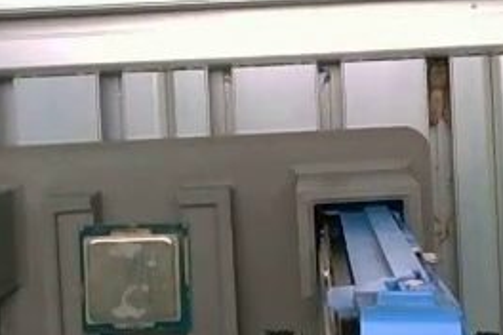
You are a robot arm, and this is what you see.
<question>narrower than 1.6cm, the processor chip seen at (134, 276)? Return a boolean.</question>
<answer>False</answer>
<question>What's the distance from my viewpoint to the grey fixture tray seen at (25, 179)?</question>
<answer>263mm.</answer>
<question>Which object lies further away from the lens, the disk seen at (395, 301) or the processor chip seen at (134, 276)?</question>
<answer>The processor chip.</answer>
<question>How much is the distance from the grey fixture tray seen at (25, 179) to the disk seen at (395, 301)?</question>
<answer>176mm.</answer>
